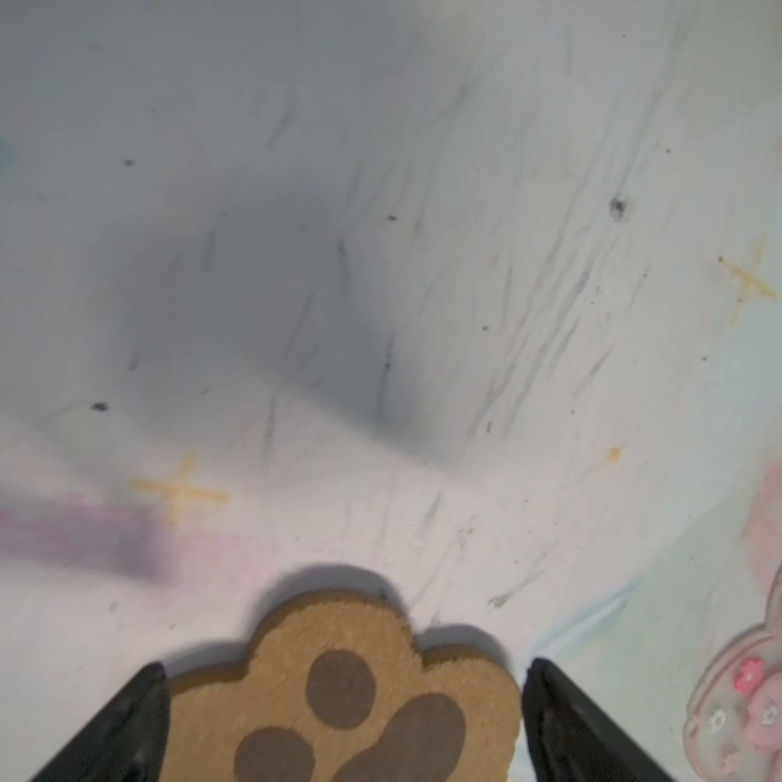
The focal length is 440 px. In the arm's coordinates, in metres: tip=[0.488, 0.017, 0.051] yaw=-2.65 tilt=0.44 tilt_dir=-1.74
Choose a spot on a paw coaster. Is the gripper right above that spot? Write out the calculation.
Paw coaster: at (344, 682)
Going straight down, the gripper lands at: (320, 593)
Offset right in the picture ~ 0.006 m
Offset up in the picture ~ -0.027 m
Picture right, in the arm's axes = (cos(yaw), sin(yaw)) = (cos(-2.65), sin(-2.65)) = (-0.882, -0.472)
Picture up, in the arm's axes = (-sin(yaw), cos(yaw)) = (0.472, -0.882)
Move = offset right * picture right + offset up * picture up = 0.006 * (-0.882, -0.472) + (-0.027) * (0.472, -0.882) = (-0.018, 0.021) m
Goal = tip + move = (0.488, 0.017) + (-0.018, 0.021) = (0.470, 0.038) m
Distance to move = sqrt((-0.018)**2 + 0.021**2) = 0.028 m
Lined up (within 0.02 m)? 0.028 >= 0.02, so no
